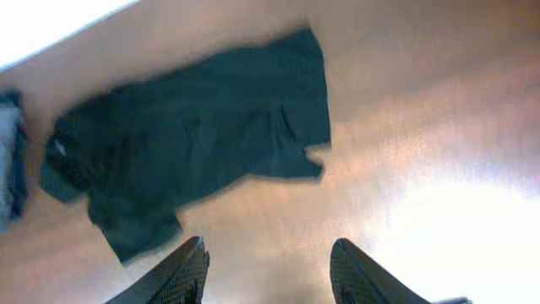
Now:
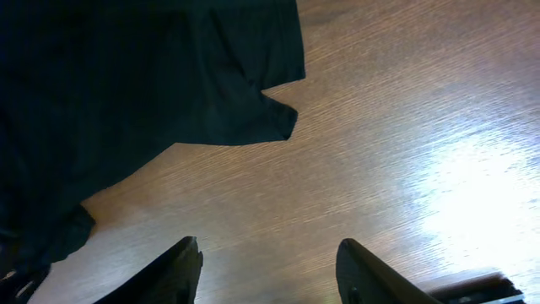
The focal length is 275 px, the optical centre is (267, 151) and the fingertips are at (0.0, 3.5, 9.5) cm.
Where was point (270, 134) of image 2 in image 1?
[307, 173]
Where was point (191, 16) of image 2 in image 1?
[270, 108]
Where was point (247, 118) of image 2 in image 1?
[294, 162]
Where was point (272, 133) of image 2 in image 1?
[308, 173]
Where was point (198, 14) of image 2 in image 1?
[274, 107]
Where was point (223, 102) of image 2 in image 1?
[281, 152]
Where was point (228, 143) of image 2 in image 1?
[281, 175]
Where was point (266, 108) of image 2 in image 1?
[305, 157]
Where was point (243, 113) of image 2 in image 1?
[292, 159]
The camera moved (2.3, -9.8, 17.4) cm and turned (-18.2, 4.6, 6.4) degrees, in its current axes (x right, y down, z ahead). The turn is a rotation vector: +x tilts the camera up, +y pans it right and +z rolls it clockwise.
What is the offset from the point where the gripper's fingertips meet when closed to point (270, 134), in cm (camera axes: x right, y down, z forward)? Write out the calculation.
Match in image 1: (307, 173)
Lens distortion: small
Corrected for the turn = (307, 173) rotated by (18.2, -4.6, -6.4) degrees = (283, 81)
Shift in y = 81 - 134 = -53 px
Pixels from centre = 81 - 151 = -70 px
Depth = (focal length * move down - pixels from centre * move ahead) / shift = (275 * (-9.8) - (-70) * 17.4) / (-53) = (-2695 - (-1218)) / (-53) = -1477 / (-53) = 27.9 cm
Right of the camera = (x - centre x) * depth / focal length = (270 - 267) * 27.9 / 275 = 0.3 cm
Down from the camera = (y - centre y) * depth / focal length = (134 - 151) * 27.9 / 275 = -1.7 cm
Offset = (right, down, depth) - fingertips = (0.3, -1.7, 27.9) - (0.0, 3.5, 9.5) = (0.3, -5.2, 18.4) cm
Would the fingertips close on that exact spot? no
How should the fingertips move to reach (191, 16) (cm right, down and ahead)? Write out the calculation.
Match in image 1: (270, 108)
Lens distortion: small
Corrected for the turn = (270, 108) rotated by (18.2, -4.6, -6.4) degrees = (236, 11)
Shift in x = 236 - 191 = 45 px
Pixels from centre = 236 - 267 = -31 px
Depth = (focal length * move right - pixels from centre * move ahead) / shift = (275 * 2.3 - (-31) * 17.4) / 45 = (632.5 - (-539.4)) / 45 = 1171.9 / 45 = 26.0 cm
Right of the camera = (x - centre x) * depth / focal length = (191 - 267) * 26.0 / 275 = -7.2 cm
Down from the camera = (y - centre y) * depth / focal length = (16 - 151) * 26.0 / 275 = -12.8 cm
Offset = (right, down, depth) - fingertips = (-7.2, -12.8, 26.0) - (0.0, 3.5, 9.5) = (-7.2, -16.3, 16.5) cm
Would the fingertips close on that exact spot? no
